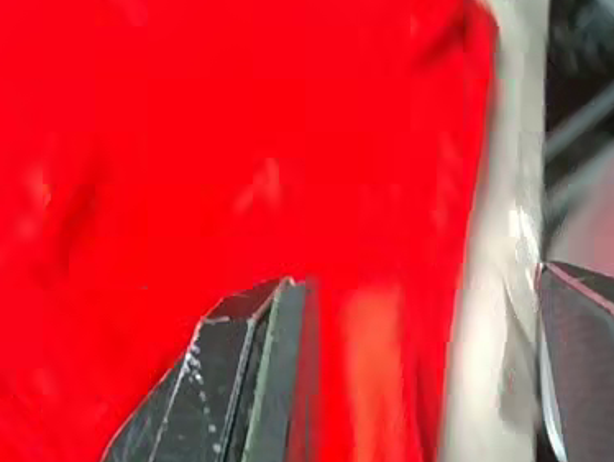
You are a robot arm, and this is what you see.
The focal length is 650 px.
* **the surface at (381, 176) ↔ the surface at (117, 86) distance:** 106 millimetres
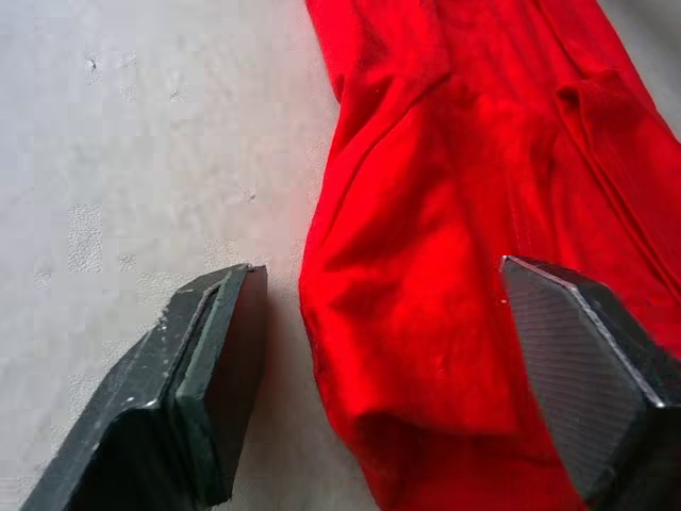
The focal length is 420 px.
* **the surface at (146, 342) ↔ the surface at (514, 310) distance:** 75 millimetres
